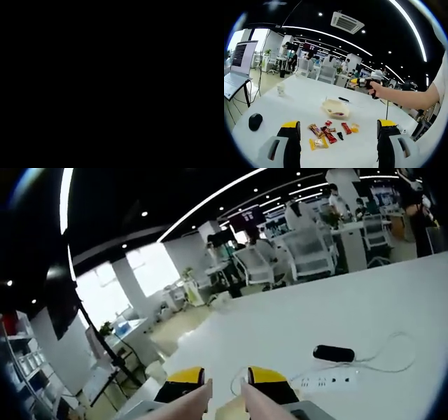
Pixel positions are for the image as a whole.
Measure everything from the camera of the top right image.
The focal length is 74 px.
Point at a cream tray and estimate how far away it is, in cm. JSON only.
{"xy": [335, 105], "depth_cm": 59.1}
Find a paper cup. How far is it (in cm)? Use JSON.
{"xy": [281, 90], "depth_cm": 39.7}
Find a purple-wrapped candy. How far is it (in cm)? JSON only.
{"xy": [338, 113], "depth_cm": 46.4}
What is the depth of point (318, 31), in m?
3.00
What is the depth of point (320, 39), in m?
4.62
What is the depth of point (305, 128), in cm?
28.2
